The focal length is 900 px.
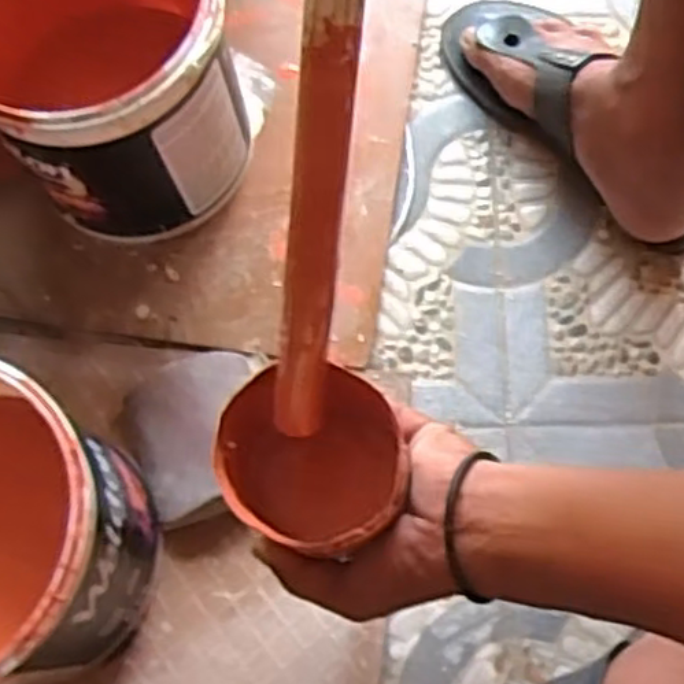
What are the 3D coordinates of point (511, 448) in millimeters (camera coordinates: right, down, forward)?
(125, 78, 659)

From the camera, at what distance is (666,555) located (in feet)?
1.158

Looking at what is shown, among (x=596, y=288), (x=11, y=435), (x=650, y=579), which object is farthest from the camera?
(x=596, y=288)

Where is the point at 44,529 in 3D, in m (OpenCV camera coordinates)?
(-0.190, 0.120, 0.602)

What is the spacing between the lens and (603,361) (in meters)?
0.674

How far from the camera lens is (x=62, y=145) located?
1.841 feet

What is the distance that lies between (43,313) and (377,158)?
28.3 cm

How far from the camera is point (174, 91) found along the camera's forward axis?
55.4 cm

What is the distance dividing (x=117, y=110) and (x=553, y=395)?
1.195 feet

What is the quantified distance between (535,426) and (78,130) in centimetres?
37.4

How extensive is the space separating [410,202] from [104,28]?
26.6 cm

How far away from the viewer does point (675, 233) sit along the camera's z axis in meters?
0.670

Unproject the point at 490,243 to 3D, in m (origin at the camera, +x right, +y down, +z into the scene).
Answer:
(0.117, -0.078, 0.705)

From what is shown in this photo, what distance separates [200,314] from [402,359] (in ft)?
0.511

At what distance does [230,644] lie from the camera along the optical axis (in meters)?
0.623

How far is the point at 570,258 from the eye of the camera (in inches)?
27.44

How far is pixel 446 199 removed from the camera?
2.356 feet

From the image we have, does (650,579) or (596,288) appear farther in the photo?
(596,288)

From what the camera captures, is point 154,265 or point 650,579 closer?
point 650,579

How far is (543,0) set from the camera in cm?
77.1

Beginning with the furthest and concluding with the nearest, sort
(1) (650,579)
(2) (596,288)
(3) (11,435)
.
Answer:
(2) (596,288)
(3) (11,435)
(1) (650,579)

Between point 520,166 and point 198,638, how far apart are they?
1.409 ft

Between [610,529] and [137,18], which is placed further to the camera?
[137,18]
